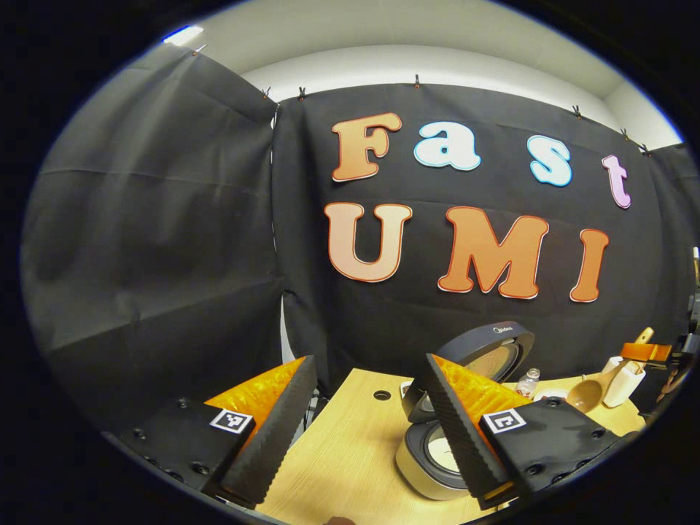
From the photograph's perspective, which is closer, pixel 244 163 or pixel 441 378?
pixel 441 378

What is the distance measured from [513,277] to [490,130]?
2.055 ft

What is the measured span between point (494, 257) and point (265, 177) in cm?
96.9

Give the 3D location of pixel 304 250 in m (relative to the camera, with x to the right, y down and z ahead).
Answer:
(-0.194, -0.058, 0.976)

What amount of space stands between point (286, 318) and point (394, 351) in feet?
1.650

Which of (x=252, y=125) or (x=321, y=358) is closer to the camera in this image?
(x=252, y=125)

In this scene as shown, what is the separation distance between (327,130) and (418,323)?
96.3 centimetres

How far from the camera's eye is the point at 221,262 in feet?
2.298

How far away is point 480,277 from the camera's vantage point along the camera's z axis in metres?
0.689

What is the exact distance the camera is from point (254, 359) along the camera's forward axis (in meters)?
0.802

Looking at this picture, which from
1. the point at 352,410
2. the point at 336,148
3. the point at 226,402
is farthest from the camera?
the point at 336,148

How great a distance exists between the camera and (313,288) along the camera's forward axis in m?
1.011

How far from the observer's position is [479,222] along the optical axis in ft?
2.197

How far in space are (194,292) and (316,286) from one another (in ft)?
1.760

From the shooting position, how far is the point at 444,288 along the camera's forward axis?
2.439 feet

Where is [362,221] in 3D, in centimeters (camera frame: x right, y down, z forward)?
(4.6, -17.2, 84.1)

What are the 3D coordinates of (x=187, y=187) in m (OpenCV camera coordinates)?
(-0.498, -0.259, 0.546)

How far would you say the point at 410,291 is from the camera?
2.632 ft

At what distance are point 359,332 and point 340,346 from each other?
174mm

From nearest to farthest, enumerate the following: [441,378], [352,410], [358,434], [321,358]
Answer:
[441,378] < [358,434] < [352,410] < [321,358]

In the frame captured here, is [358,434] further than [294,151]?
No

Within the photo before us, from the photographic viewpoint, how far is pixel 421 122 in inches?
27.92

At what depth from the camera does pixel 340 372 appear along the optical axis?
108.0 cm
